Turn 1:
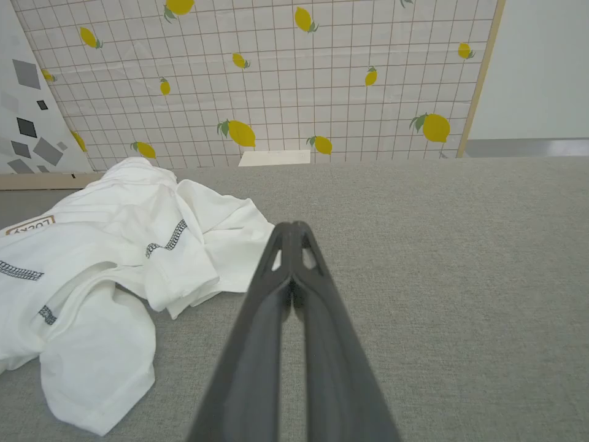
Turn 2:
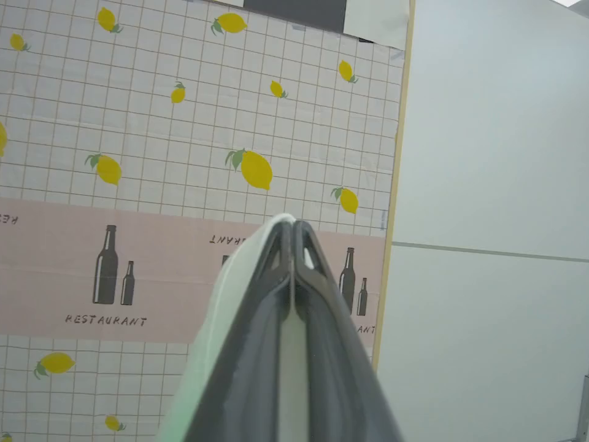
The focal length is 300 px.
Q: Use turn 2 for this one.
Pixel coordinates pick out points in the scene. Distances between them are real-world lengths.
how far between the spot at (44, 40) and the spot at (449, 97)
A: 125.5 cm
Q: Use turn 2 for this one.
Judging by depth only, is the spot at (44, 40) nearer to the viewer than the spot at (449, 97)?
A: Yes
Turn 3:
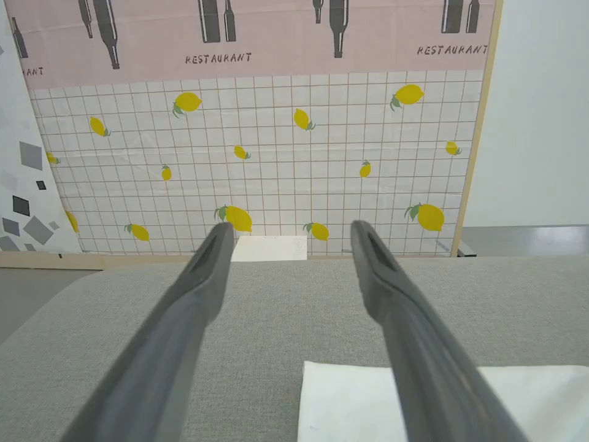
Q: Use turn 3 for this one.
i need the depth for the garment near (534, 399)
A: 23.5 cm
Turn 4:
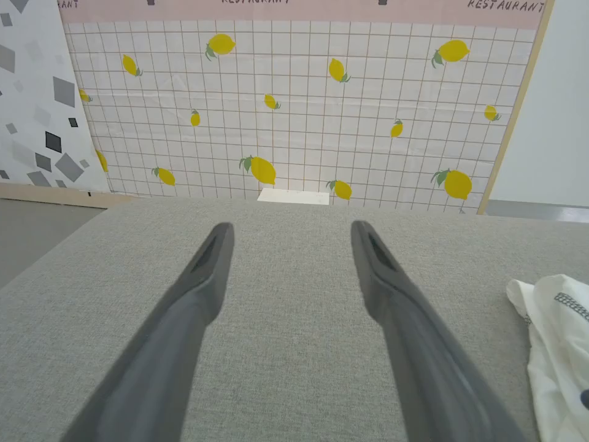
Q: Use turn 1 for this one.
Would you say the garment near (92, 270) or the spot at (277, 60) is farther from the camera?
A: The spot at (277, 60)
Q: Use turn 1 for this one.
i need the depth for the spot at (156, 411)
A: 19.7 cm
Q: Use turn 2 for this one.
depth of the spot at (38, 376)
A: 64.0 cm
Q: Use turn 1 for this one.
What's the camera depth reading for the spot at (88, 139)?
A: 97.7 cm
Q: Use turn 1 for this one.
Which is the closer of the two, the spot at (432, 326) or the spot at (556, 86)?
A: The spot at (432, 326)
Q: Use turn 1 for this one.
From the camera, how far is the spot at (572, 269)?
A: 26.3 cm
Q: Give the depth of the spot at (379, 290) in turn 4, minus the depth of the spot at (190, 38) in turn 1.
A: -67.2 cm
